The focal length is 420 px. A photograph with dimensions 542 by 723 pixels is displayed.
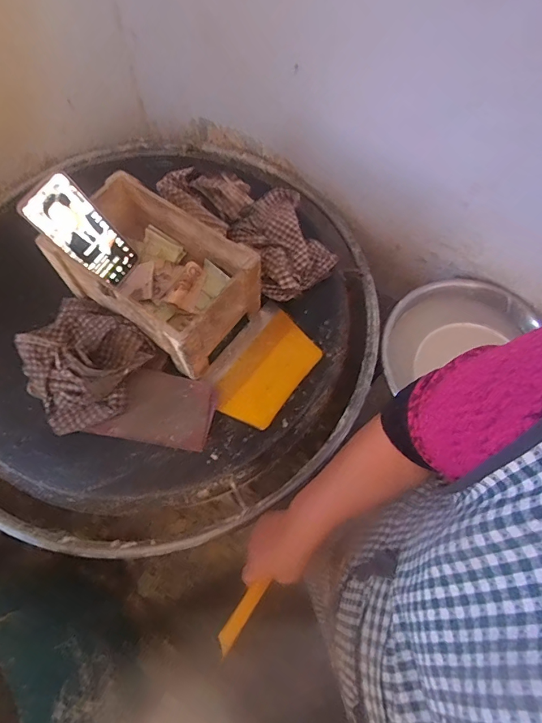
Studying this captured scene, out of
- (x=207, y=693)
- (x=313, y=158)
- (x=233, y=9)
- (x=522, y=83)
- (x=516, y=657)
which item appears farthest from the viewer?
(x=207, y=693)

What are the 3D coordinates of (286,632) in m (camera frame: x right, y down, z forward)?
(0.044, 0.767, 1.178)

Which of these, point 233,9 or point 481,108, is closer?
point 481,108

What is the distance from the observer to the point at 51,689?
2.276 ft

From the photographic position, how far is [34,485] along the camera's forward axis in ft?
1.856

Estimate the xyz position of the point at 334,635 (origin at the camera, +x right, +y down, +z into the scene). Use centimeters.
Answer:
(6.9, 29.9, 45.4)

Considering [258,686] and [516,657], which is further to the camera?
[258,686]

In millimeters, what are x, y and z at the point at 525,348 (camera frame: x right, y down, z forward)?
(155, -8, 252)

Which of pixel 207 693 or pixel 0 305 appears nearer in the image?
pixel 0 305

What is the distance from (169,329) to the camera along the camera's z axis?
497 mm

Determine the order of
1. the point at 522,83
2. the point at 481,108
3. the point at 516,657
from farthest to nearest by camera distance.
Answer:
the point at 481,108 → the point at 522,83 → the point at 516,657

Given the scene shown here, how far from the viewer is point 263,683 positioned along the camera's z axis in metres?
1.132

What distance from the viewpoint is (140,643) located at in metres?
1.108

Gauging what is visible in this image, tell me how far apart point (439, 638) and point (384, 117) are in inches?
24.90

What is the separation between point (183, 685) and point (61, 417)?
3.077ft

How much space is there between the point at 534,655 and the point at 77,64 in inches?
41.79

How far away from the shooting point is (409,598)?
27.4 cm

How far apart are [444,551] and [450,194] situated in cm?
61.2

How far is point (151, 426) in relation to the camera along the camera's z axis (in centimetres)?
57.3

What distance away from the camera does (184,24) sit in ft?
2.348

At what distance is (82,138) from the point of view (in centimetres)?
89.2

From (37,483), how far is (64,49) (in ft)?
2.554

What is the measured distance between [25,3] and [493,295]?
0.935m
